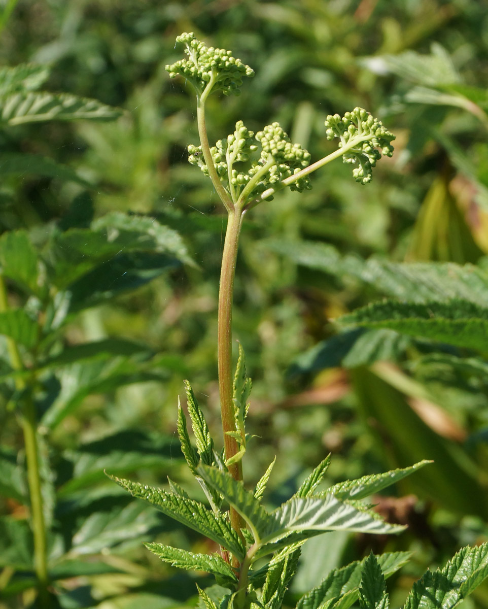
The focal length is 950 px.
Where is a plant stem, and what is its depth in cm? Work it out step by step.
Location: (227, 350)
Edges: (229, 211), (239, 533)
Size in the image = √((239 - 229)² + (533 - 211)²) = 322 px
Physical size ≈ 9.9 cm
Distance from the camera = focal length · physical size / size in the image = 950 · 9.9 / 322 = 29.2 cm
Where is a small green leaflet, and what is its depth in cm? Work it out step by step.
Location: (187, 514)
Edges: (107, 474), (244, 550)
Size in the image = √((244 - 107)² + (550 - 474)²) = 157 px
Physical size ≈ 4.8 cm
Distance from the camera = focal length · physical size / size in the image = 950 · 4.8 / 157 = 29.0 cm
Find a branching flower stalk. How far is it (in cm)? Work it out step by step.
Location: (257, 182)
Edges: (232, 522), (250, 69)
Size in the image = √((250 - 232)² + (522 - 69)²) = 453 px
Physical size ≈ 14.6 cm
Distance from the camera = focal length · physical size / size in the image = 950 · 14.6 / 453 = 30.6 cm
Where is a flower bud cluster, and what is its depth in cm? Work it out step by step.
Location: (261, 167)
Edges: (189, 155), (308, 163)
Size in the image = √((308 - 189)² + (163 - 155)²) = 119 px
Physical size ≈ 3.8 cm
Distance from the camera = focal length · physical size / size in the image = 950 · 3.8 / 119 = 30.3 cm
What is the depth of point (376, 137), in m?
0.306
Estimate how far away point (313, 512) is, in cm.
27.9
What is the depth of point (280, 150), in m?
0.298
